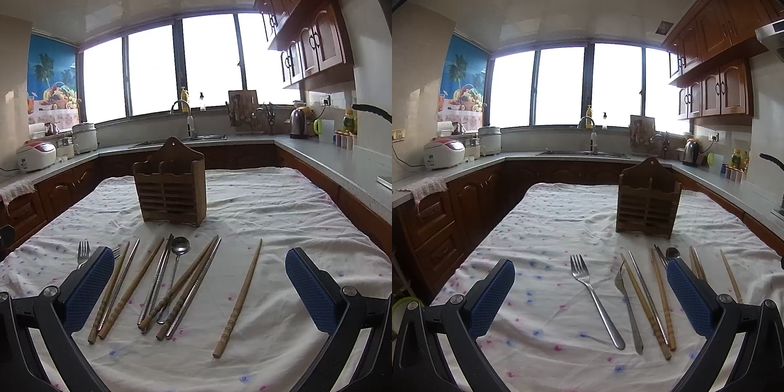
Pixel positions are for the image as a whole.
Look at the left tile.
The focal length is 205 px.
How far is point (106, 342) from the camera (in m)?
0.169
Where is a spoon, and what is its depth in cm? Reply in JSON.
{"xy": [180, 245], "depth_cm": 34.8}
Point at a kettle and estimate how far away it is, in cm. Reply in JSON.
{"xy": [297, 123], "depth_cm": 134.1}
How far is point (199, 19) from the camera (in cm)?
169.7
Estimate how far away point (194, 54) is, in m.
1.851
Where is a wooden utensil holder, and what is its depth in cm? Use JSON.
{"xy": [171, 189], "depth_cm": 41.9}
